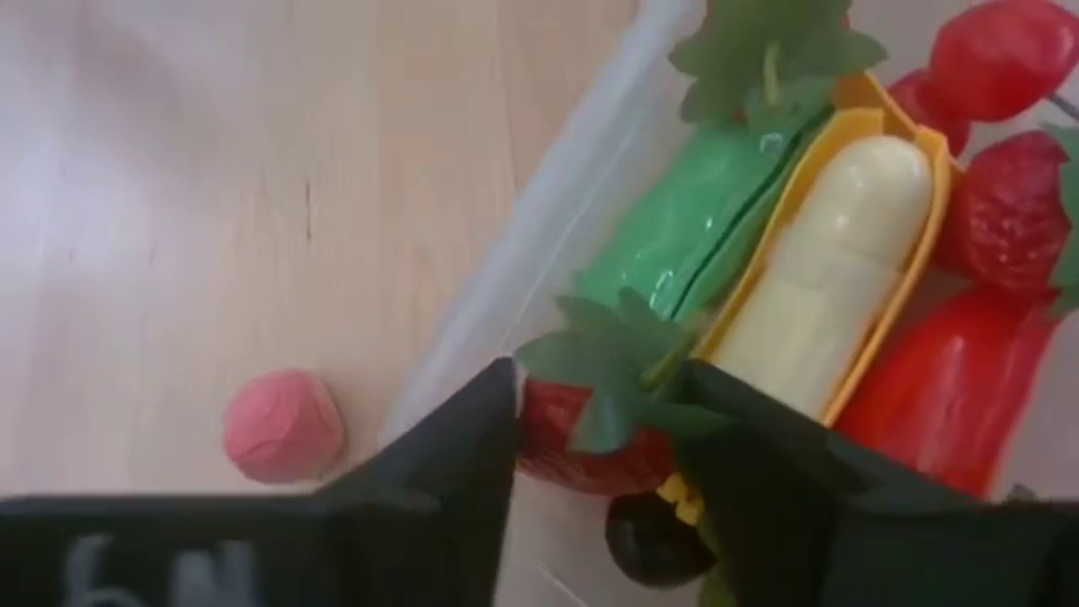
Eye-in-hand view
If objects are stored in an array ordered by image column, with index 0 at the left, which gets index 0: the small strawberry located at (601,420) or the red strawberry located at (1005,225)?
=> the small strawberry
Suppose an object were set at the exact midpoint of the produce located at (934,410) and the small strawberry located at (601,420). Would it show up right of the produce located at (934,410) in the image?
=> no
In the picture, is moving to the red strawberry located at (1005,225) from the centre a move away from or towards the right edge?
=> towards
